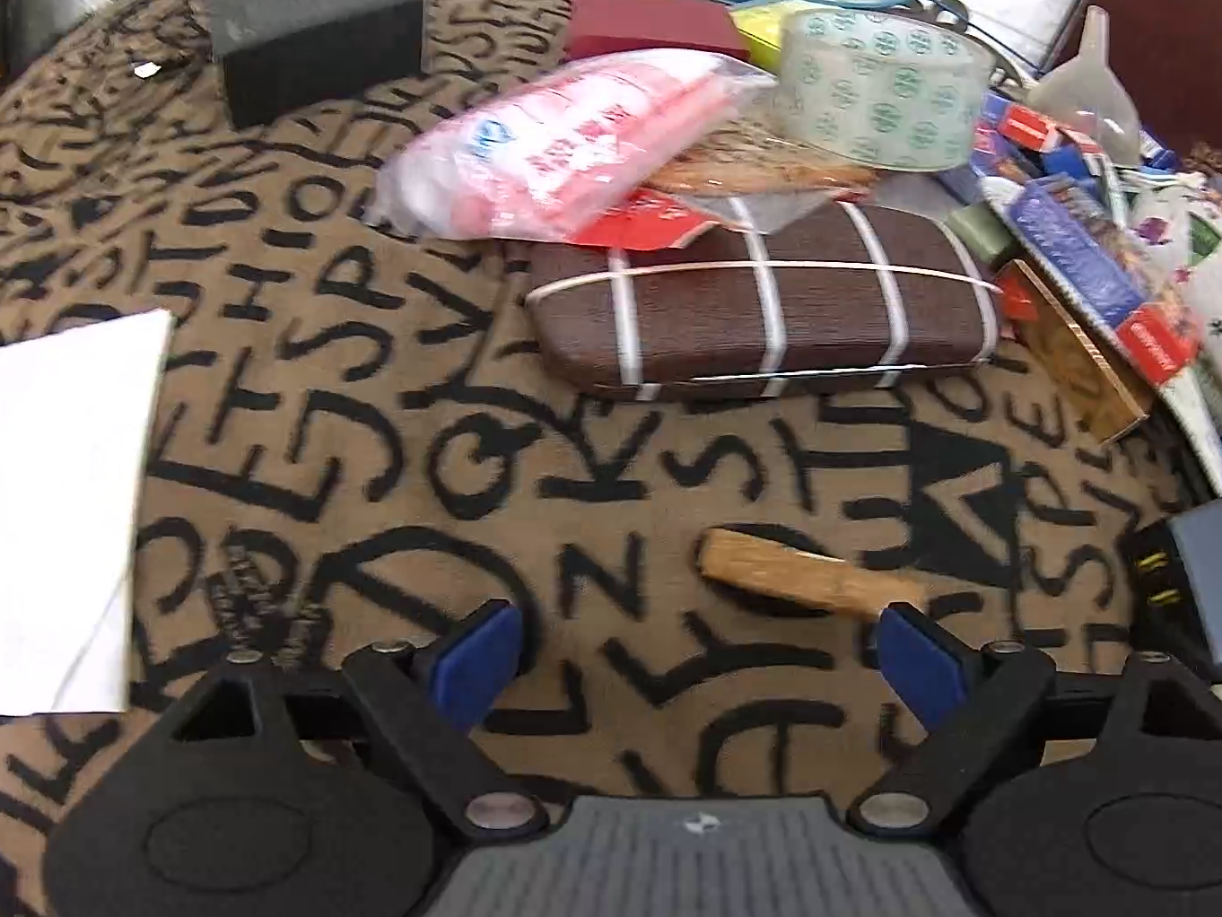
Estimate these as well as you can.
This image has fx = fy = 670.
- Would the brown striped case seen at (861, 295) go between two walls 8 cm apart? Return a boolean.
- True
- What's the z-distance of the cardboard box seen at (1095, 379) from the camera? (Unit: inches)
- Roughly 7.8 in.
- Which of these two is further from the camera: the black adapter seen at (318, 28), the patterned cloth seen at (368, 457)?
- The black adapter.
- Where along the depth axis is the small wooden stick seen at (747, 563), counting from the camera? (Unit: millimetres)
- Roughly 148 mm.
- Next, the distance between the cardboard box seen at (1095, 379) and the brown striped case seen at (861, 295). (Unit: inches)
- Roughly 4.0 in.
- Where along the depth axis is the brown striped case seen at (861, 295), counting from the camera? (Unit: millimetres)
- Roughly 164 mm.
